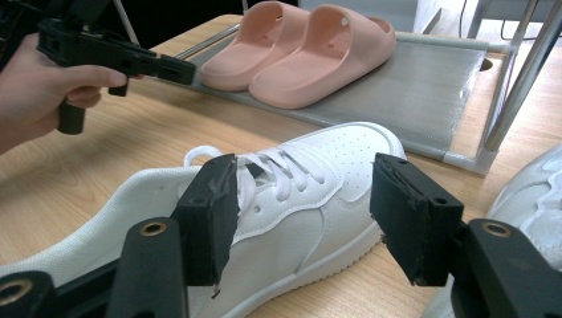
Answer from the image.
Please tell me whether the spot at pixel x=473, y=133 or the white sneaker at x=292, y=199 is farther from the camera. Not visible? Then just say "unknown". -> The spot at pixel x=473, y=133.
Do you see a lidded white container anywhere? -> No.
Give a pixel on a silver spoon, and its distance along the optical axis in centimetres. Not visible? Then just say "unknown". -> unknown
